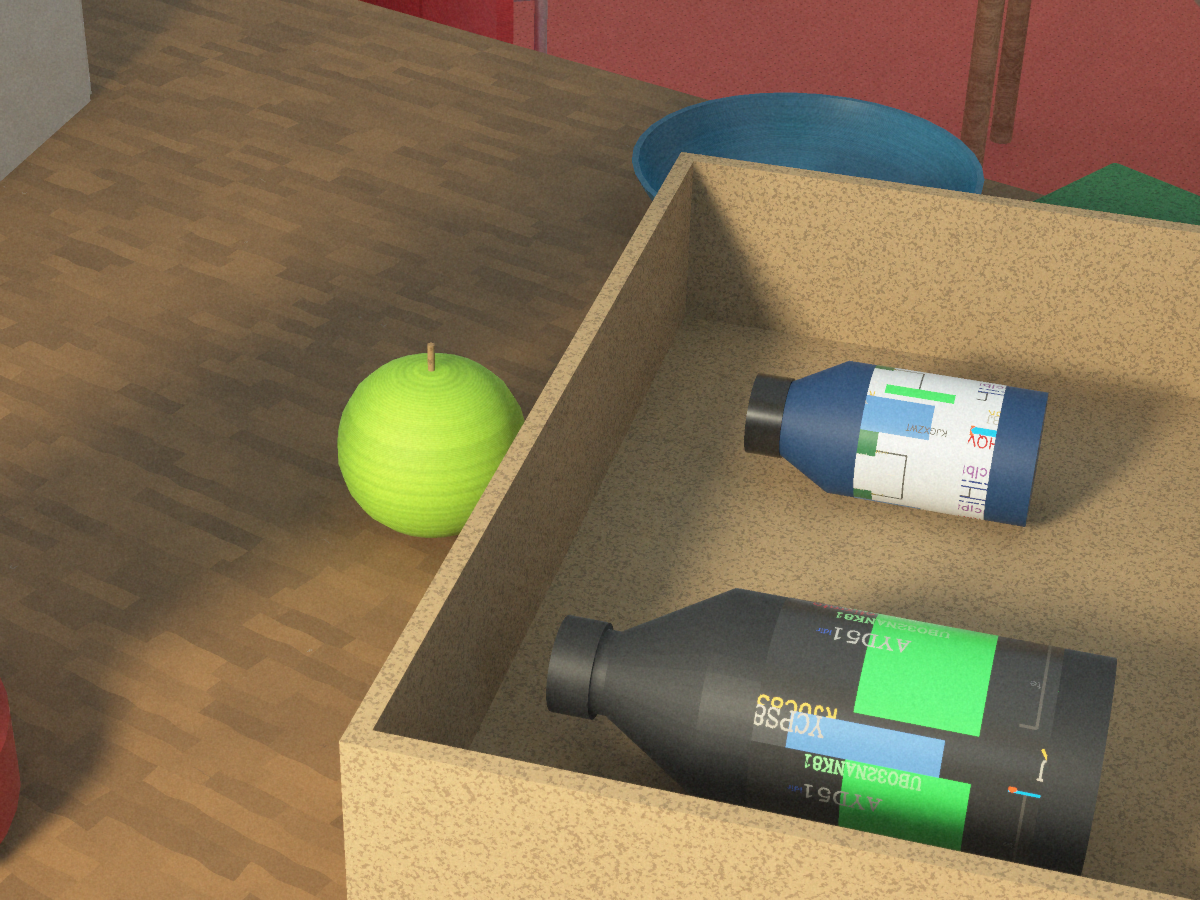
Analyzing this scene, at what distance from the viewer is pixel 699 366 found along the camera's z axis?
873 mm

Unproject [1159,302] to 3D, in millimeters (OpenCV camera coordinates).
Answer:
(219, -58, 845)

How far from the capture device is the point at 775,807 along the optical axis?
0.626 meters

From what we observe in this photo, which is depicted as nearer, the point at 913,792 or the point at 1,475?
the point at 913,792

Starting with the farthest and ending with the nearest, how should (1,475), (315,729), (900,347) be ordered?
(900,347)
(1,475)
(315,729)

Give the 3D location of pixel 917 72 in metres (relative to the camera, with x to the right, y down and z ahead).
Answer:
(0.429, -0.510, 2.915)

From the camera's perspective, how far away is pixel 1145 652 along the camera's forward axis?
2.374 ft

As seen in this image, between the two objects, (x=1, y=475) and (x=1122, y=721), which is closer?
(x=1122, y=721)

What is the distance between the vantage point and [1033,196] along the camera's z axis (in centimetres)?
101.9

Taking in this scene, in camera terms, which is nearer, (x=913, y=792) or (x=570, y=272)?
(x=913, y=792)

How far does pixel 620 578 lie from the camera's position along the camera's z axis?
75.1cm

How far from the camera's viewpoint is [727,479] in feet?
2.640

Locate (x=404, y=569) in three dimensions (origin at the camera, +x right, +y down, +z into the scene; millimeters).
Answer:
(-69, 42, 757)

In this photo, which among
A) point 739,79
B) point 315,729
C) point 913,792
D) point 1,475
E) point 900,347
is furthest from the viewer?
point 739,79

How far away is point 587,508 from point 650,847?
242mm

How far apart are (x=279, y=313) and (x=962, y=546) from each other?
1.019ft

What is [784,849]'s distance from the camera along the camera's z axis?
21.42 inches

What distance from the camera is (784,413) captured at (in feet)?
2.563

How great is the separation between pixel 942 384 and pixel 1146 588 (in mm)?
101

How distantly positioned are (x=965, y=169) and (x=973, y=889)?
1.656ft

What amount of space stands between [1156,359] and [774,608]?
295 millimetres

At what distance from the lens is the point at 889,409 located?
765mm

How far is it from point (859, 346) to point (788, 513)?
12.8 centimetres
